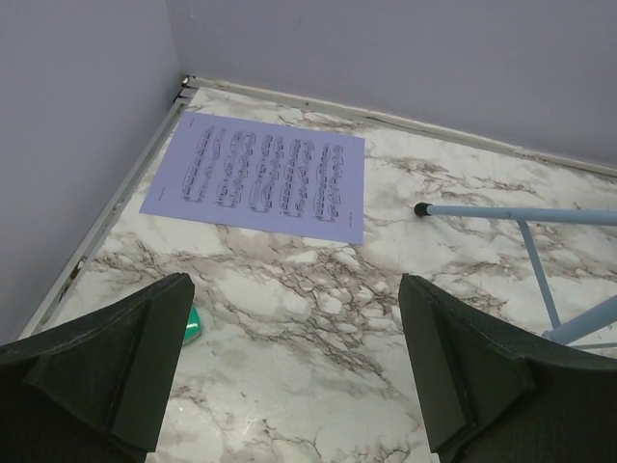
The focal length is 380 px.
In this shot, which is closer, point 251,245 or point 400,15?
point 251,245

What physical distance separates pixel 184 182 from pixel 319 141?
0.220 meters

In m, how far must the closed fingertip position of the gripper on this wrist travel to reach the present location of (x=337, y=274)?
0.329

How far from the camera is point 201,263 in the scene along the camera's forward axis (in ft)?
1.512

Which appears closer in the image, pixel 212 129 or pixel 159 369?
pixel 159 369

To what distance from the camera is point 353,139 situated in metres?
0.616

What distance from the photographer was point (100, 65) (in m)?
0.462

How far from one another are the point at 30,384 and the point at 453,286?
47.8 cm

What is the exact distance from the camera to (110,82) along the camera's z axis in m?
0.488

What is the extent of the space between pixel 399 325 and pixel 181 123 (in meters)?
0.442

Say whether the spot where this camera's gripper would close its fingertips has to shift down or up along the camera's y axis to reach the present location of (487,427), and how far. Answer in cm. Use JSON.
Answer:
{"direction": "down", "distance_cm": 2.1}

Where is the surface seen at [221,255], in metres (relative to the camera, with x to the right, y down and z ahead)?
(-0.113, 0.023, 0.471)

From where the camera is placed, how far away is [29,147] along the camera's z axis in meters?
0.380

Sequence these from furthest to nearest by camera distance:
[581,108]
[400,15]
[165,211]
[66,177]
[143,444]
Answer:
1. [581,108]
2. [400,15]
3. [165,211]
4. [66,177]
5. [143,444]

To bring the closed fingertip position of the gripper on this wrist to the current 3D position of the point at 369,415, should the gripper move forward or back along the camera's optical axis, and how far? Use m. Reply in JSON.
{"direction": "forward", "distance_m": 0.237}

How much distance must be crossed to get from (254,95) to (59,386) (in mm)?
650

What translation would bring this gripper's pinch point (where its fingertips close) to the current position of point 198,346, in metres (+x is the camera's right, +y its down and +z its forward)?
(-0.116, 0.100, 0.256)

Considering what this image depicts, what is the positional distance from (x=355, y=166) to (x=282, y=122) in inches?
5.65

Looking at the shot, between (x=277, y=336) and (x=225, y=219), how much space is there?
172 mm

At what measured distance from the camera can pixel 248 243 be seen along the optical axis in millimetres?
484

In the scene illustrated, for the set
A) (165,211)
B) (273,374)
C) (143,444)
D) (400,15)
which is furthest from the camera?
(400,15)

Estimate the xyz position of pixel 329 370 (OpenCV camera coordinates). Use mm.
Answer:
(19, 145, 407)

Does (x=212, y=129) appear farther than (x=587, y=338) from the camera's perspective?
Yes

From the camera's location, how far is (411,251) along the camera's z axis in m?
0.506

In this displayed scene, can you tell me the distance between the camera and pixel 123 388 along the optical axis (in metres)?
0.096

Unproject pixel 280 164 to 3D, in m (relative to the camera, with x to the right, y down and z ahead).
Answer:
(-0.047, -0.107, 0.567)

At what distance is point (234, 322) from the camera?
42.5 cm
